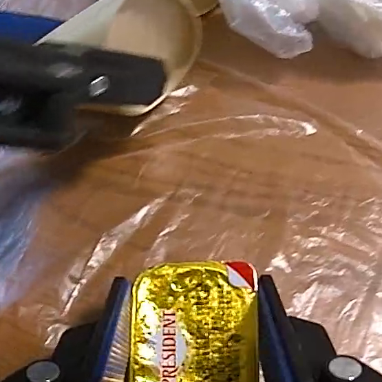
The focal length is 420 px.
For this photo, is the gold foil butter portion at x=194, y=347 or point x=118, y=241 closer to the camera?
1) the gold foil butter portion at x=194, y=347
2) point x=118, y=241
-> 1) the gold foil butter portion at x=194, y=347
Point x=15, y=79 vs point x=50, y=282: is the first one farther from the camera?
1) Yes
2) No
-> 2) No
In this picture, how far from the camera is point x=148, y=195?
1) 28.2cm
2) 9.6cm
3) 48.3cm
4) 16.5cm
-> 4) 16.5cm
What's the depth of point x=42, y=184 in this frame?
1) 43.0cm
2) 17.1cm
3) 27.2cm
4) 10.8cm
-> 2) 17.1cm
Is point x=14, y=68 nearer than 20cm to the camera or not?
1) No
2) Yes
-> 2) Yes
